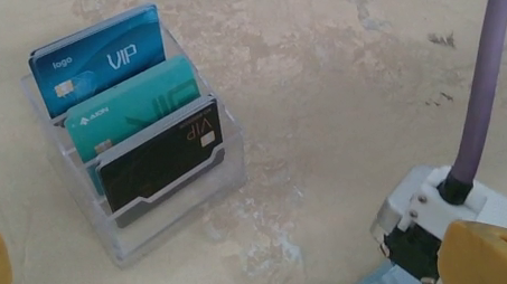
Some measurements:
Select left or right: where is the blue card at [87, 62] relative to the gripper in the picture?
A: right B: left
Answer:
B
To reach the blue card, which vertical direction in the picture must the card holder at [129, 226] travel?
A: down B: up
Answer:
B
Does the gripper lie to the right of the card holder at [129, 226] in the frame?
A: No B: Yes
Answer:
B
